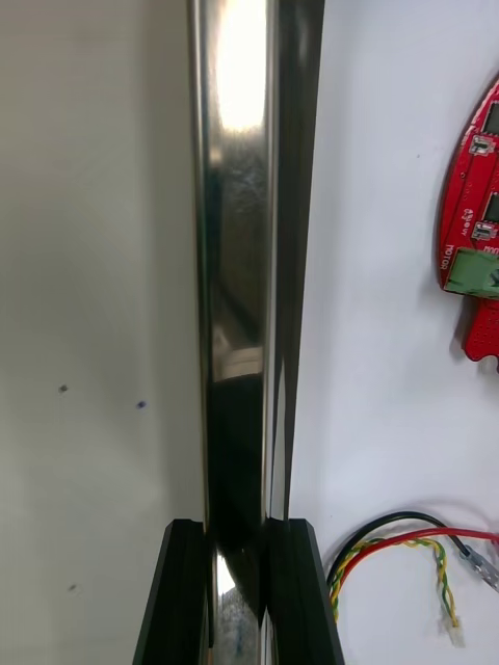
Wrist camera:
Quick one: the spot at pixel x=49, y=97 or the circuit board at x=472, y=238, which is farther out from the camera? The circuit board at x=472, y=238
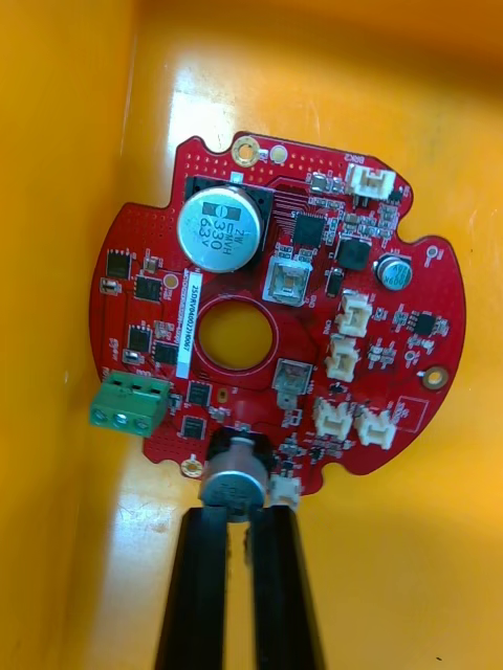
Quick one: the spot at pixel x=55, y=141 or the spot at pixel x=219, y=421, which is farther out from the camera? The spot at pixel x=219, y=421
